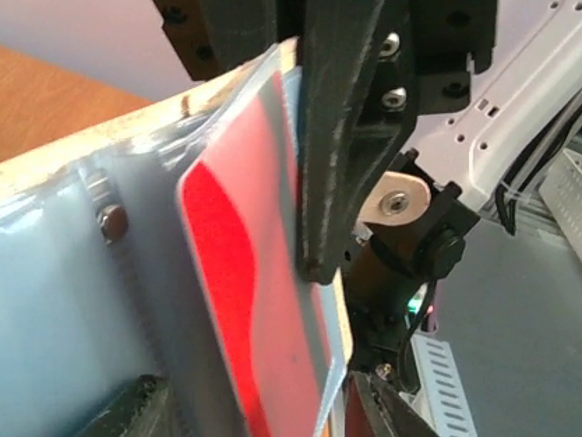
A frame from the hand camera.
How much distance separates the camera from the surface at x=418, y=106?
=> 6.8 in
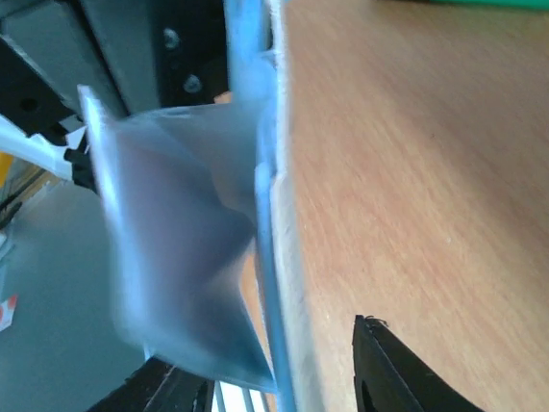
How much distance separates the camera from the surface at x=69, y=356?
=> 19.5 in
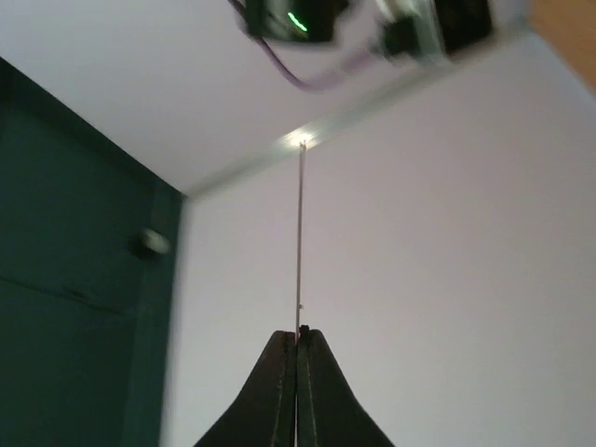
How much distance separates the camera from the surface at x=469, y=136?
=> 26.9 in
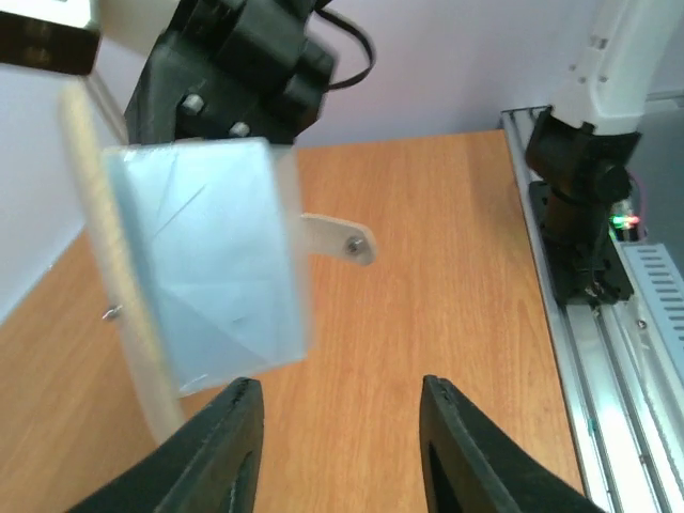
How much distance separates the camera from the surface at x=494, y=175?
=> 23.2 in
